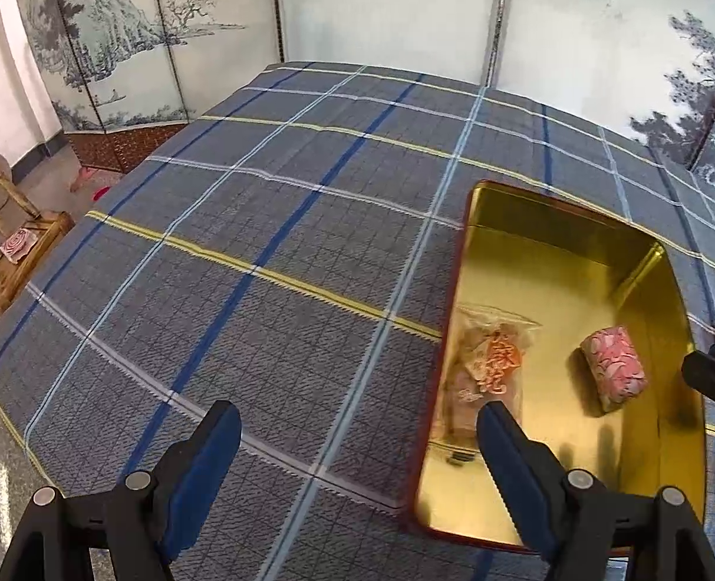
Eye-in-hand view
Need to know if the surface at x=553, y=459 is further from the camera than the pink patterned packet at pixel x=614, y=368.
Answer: no
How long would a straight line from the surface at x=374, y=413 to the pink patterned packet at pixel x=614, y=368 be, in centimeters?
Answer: around 15.4 cm
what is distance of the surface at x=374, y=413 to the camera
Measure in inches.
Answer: around 7.7 in
